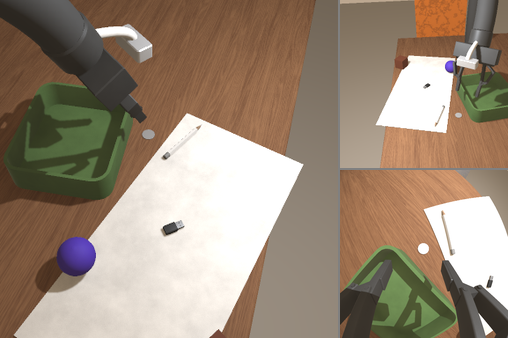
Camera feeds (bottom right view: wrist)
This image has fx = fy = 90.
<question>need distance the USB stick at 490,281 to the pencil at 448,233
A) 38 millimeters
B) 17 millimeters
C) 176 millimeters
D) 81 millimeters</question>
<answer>C)</answer>
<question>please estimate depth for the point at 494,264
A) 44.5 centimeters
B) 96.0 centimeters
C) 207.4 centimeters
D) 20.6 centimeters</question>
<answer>D)</answer>
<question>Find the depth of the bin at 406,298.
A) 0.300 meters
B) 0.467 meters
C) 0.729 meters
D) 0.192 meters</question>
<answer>D)</answer>
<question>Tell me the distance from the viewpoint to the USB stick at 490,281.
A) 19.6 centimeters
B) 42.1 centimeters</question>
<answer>A)</answer>
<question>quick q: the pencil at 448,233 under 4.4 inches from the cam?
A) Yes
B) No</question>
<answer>B)</answer>
